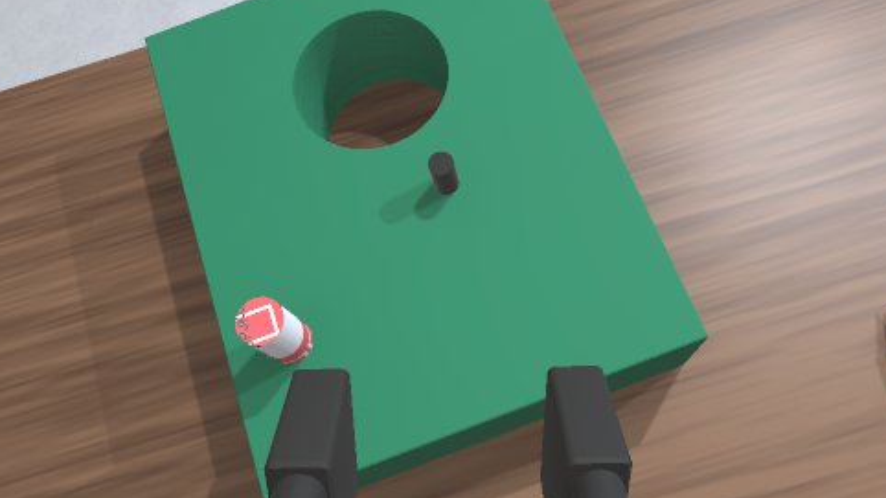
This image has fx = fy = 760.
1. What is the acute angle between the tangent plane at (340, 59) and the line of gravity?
Roughly 0 deg
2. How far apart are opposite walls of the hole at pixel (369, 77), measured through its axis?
Roughly 5 centimetres
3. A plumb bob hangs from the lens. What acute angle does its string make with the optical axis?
Roughly 21 deg
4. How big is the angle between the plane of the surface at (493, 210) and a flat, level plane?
Roughly 0 deg
